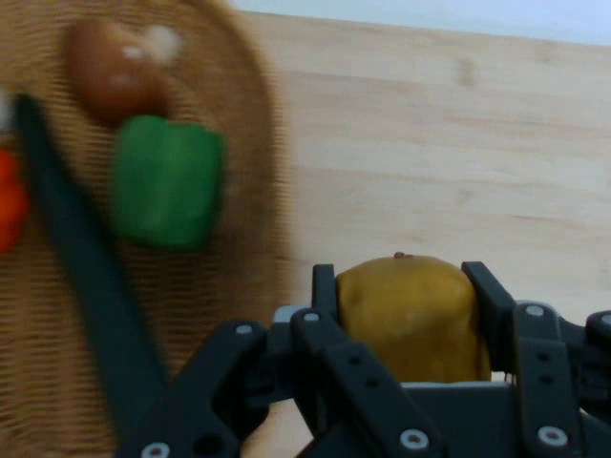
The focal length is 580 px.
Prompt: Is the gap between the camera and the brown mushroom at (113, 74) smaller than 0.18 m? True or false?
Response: False

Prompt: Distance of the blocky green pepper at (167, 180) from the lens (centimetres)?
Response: 33.6 cm

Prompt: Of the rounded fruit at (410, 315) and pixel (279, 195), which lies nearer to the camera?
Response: The rounded fruit at (410, 315)

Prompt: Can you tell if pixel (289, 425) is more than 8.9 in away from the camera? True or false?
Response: True

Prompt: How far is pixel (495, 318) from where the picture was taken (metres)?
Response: 0.158 m

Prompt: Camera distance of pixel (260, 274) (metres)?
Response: 0.363 m

